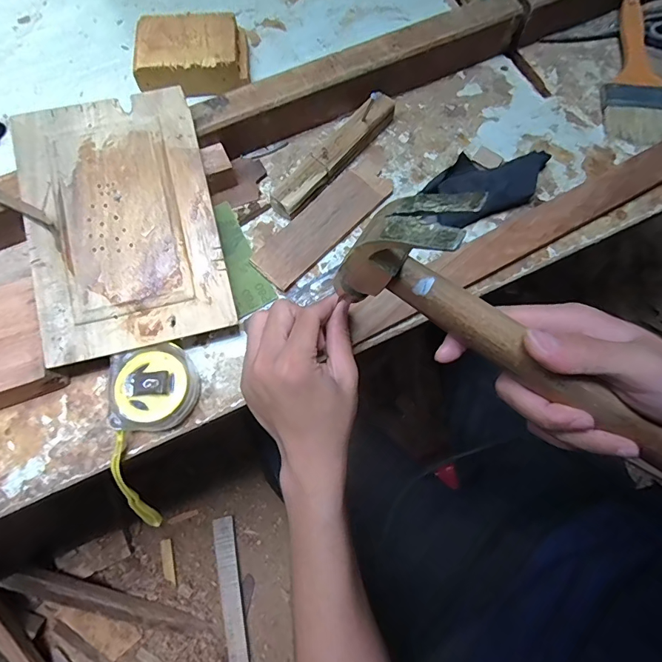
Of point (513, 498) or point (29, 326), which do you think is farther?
point (513, 498)

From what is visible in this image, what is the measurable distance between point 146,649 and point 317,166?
106.5cm

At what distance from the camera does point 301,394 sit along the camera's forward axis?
0.984 ft

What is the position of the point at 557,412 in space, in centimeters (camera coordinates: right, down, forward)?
(13.1, 4.7, 24.5)

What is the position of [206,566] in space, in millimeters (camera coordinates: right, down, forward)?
(-289, 548, 989)

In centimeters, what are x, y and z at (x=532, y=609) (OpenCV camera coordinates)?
(18.5, 25.6, 39.0)

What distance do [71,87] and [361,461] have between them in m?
0.56

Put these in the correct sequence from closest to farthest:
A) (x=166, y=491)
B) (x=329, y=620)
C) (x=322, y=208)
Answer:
(x=329, y=620), (x=322, y=208), (x=166, y=491)

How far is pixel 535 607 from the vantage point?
388 mm

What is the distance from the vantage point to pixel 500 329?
0.23 m

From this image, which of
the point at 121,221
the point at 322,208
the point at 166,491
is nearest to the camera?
the point at 121,221

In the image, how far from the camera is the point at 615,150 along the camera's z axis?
422mm

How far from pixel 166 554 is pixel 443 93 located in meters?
1.05

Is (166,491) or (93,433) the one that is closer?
(93,433)

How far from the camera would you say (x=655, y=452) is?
0.791ft

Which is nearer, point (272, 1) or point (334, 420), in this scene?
point (334, 420)

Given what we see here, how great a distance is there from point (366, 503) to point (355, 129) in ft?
1.44

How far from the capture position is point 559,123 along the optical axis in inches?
17.19

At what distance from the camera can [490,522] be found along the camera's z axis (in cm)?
49.1

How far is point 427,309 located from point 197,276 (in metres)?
0.20

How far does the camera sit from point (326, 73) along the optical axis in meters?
0.40

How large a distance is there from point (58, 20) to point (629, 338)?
2.183 feet

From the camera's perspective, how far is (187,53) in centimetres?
42.6
